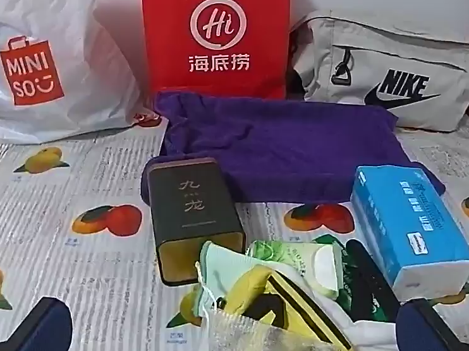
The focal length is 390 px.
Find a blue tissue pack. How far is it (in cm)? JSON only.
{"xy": [415, 240], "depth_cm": 33.8}
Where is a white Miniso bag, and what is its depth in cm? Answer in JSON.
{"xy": [57, 77], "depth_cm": 48.4}
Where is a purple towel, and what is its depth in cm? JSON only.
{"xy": [274, 149], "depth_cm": 55.1}
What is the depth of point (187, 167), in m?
0.414
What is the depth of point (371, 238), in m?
0.396
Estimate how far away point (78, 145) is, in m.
0.564
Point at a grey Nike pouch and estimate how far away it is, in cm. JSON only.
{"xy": [359, 58], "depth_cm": 59.2}
